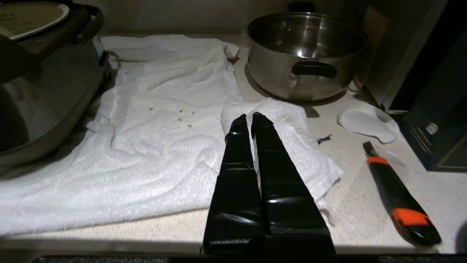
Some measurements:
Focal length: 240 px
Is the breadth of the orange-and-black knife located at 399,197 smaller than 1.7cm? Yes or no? No.
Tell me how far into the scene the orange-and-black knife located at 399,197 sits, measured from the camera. 33cm.
